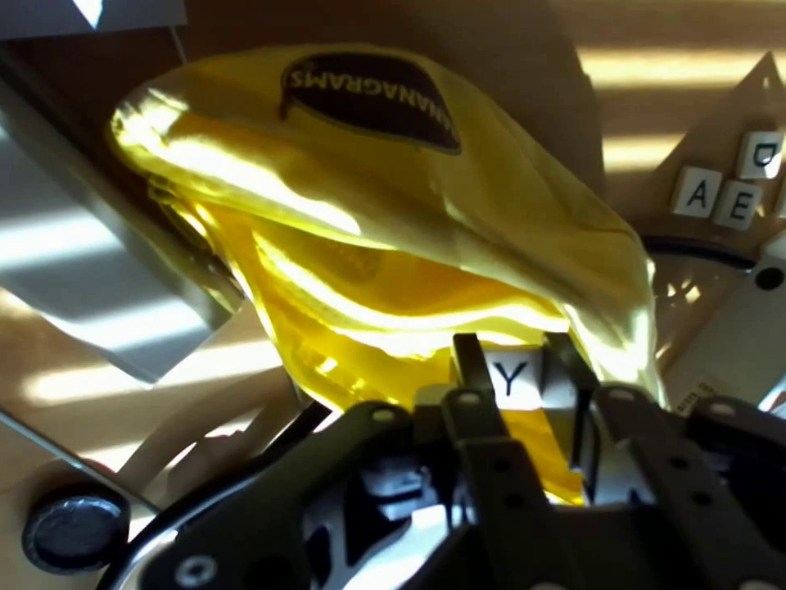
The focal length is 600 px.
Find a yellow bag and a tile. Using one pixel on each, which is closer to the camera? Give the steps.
Yellow bag: pixel (399, 224), depth ≈ 14.3 cm
Tile: pixel (742, 195), depth ≈ 24.6 cm
Comparison: 14.3 < 24.6
Answer: yellow bag
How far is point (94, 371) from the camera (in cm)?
18.7
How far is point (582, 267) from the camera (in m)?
0.164
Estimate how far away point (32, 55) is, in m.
0.154
